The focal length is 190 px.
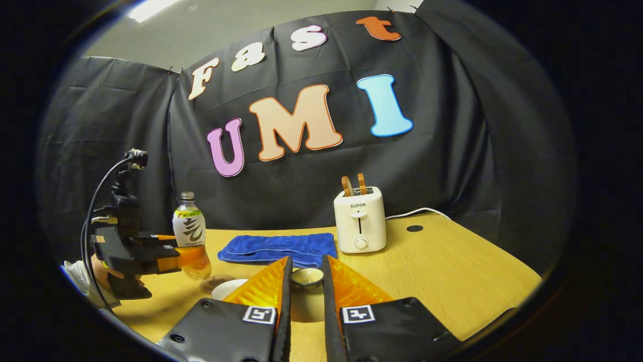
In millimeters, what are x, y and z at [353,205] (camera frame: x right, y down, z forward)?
(77, 65, 424)

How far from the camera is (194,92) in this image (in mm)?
912

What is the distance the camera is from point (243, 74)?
2.680 ft

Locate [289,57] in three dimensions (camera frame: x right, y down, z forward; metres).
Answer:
(-0.156, -0.760, 0.763)

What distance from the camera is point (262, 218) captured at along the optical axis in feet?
2.696

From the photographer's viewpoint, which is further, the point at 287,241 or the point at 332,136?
the point at 332,136

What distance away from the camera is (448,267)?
0.874ft

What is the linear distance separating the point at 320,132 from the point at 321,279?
0.696m

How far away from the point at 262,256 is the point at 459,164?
0.740m

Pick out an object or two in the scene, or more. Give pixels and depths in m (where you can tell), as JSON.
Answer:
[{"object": "brown coaster", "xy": [217, 282]}, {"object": "pale teacup lid", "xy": [308, 302], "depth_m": 0.092}]

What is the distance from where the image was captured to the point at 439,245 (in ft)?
1.208

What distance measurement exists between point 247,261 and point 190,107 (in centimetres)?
118.1

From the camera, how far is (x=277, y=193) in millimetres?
796

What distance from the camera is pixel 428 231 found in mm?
473

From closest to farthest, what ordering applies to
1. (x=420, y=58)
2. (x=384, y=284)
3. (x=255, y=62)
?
1. (x=384, y=284)
2. (x=420, y=58)
3. (x=255, y=62)

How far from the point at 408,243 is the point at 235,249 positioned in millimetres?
503

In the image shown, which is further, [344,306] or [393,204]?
[393,204]

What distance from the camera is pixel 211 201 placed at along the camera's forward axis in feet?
2.834
